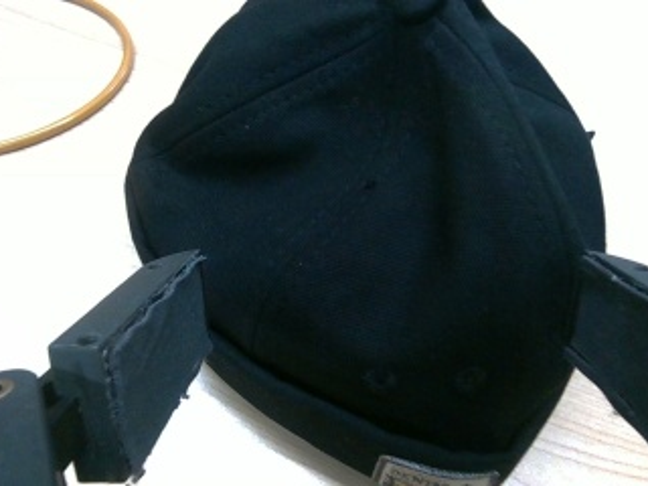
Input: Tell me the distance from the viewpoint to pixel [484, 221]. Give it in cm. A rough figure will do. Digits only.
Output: 10
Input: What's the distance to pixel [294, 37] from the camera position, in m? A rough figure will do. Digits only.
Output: 0.14
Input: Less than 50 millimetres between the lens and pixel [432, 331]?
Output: No
